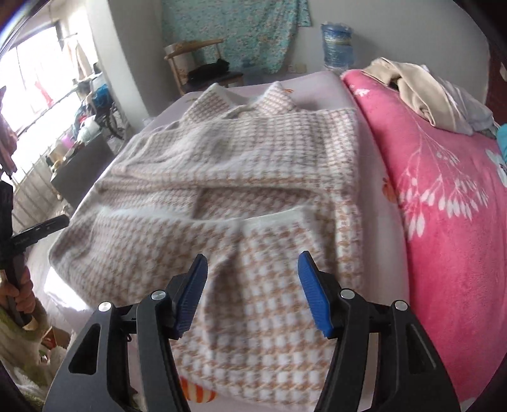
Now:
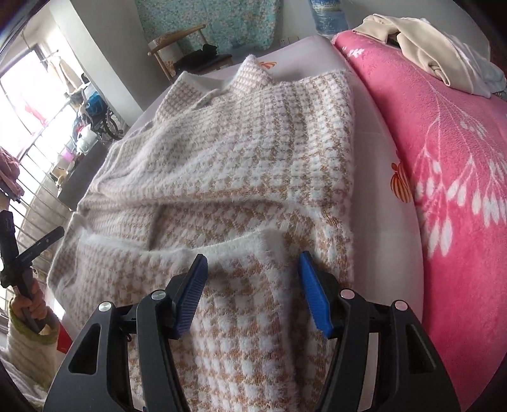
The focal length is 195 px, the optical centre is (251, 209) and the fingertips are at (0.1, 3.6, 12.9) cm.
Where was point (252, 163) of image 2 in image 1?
[290, 165]
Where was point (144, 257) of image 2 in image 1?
[198, 224]
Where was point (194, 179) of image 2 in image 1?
[247, 169]
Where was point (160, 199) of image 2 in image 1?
[211, 181]
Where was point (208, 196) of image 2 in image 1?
[260, 182]
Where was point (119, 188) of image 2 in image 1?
[159, 170]
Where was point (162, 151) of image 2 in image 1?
[207, 146]
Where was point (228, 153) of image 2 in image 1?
[271, 156]
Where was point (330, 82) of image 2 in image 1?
[343, 117]
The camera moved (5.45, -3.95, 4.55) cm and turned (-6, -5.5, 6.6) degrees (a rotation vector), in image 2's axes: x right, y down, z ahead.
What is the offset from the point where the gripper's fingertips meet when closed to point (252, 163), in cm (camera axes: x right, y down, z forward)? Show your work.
In image 1: (290, 165)
Lens distortion: small
Corrected for the turn = (290, 165) rotated by (6, 5.5, -6.6) degrees = (305, 136)
Disparity in x = 305 - 252 = 53 px
Pixels from centre = 305 - 251 = 54 px
Depth = (focal length * move right - pixels from centre * move ahead) / disparity = (195 * 5.45 - 54 * 4.55) / 53 = (1062.75 - 245.7) / 53 = 817.05 / 53 = 15.4 cm
Right of the camera ~ 0.1 cm
Down from the camera ~ -3.8 cm
Offset = (right, down, depth) - fingertips = (0.1, -3.8, 15.4) - (0.1, 3.6, 12.9) = (0.0, -7.4, 2.5) cm
Between the fingers? no
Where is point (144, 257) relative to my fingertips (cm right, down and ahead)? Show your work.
In image 1: (198, 224)
Lens distortion: too large to triangulate
Depth by eye ~ 14.6 cm
Right of the camera ~ -9.2 cm
Down from the camera ~ 4.1 cm
Offset = (right, down, depth) - fingertips = (-9.2, 4.1, 14.6) - (0.1, 3.6, 12.9) = (-9.3, 0.5, 1.7) cm
Between the fingers? no
